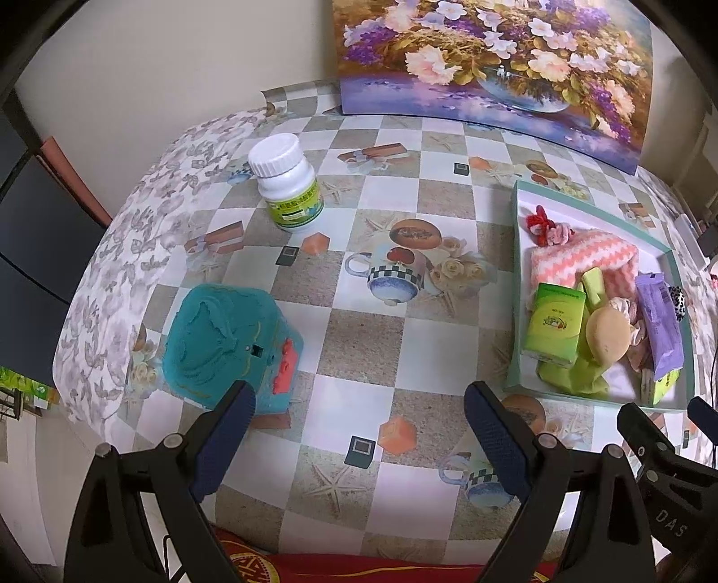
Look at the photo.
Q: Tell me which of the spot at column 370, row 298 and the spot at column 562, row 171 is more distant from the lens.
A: The spot at column 562, row 171.
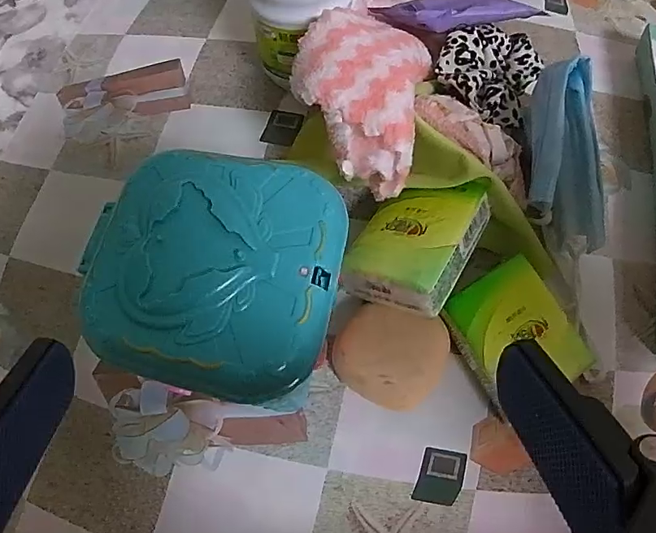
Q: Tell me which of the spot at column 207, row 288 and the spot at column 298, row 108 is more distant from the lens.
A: The spot at column 298, row 108.
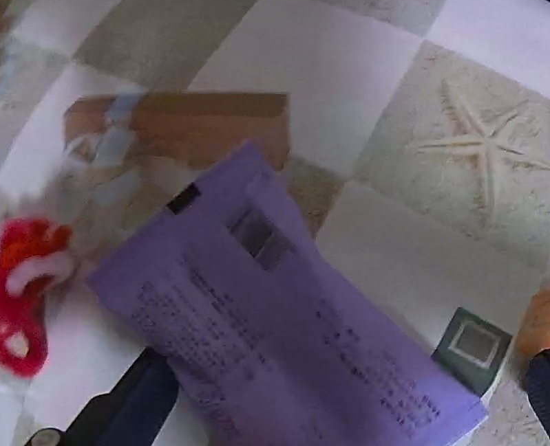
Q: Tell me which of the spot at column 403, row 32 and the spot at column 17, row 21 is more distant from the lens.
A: The spot at column 17, row 21.
